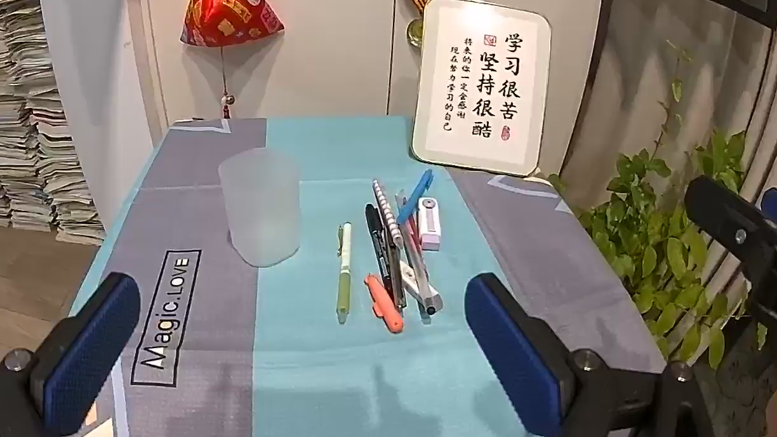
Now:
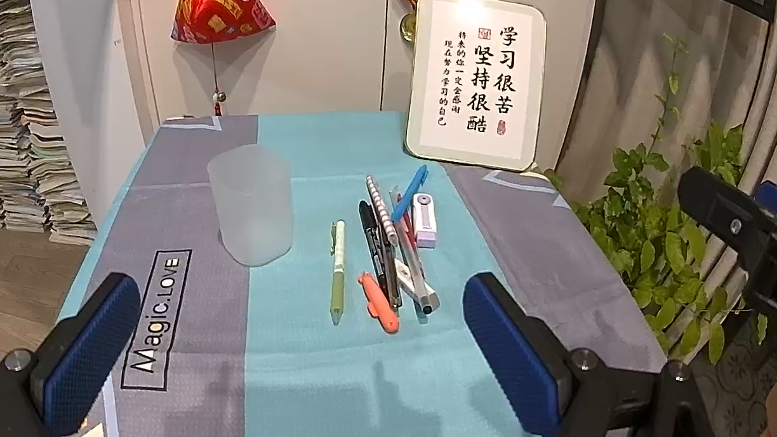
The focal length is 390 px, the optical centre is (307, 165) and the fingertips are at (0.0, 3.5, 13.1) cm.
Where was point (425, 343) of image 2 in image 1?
[429, 343]
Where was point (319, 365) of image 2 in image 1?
[324, 363]
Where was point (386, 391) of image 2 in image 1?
[385, 392]
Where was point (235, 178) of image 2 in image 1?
[244, 180]
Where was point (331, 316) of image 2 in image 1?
[337, 315]
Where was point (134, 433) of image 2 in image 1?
[142, 427]
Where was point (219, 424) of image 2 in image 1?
[224, 420]
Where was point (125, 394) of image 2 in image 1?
[135, 390]
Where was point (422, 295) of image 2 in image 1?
[426, 296]
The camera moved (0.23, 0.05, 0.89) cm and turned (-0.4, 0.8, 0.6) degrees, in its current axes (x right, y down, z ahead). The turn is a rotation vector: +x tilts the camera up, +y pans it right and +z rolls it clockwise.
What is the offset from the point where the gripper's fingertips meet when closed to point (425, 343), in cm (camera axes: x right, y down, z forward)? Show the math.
In image 1: (429, 343)
Lens distortion: too large to triangulate
Depth ≈ 28.8 cm
Right of the camera ≈ 9.7 cm
Down from the camera ≈ 14.8 cm
From the fingertips = (right, down, depth) - fingertips = (9.7, 14.8, 28.8) - (0.0, 3.5, 13.1) = (9.7, 11.3, 15.7) cm
Is that point where the fingertips would close? no
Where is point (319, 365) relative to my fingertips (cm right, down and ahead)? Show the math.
In image 1: (324, 363)
Lens distortion: too large to triangulate
Depth ≈ 27.5 cm
Right of the camera ≈ 0.9 cm
Down from the camera ≈ 15.6 cm
From the fingertips = (right, down, depth) - fingertips = (0.9, 15.6, 27.5) - (0.0, 3.5, 13.1) = (0.9, 12.1, 14.4) cm
Is that point where the fingertips would close? no
